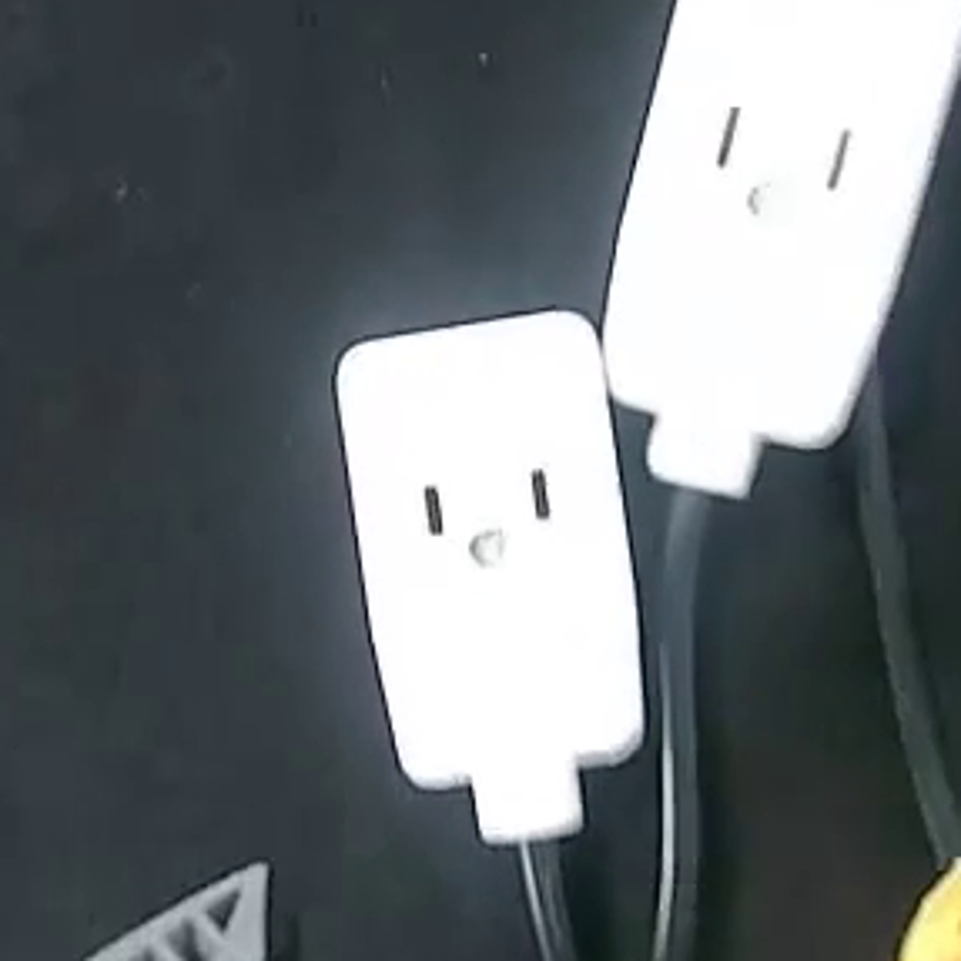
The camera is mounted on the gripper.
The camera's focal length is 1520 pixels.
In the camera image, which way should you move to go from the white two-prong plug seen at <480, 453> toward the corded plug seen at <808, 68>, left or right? right
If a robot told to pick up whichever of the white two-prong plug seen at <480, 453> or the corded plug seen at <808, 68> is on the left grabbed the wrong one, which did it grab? the corded plug
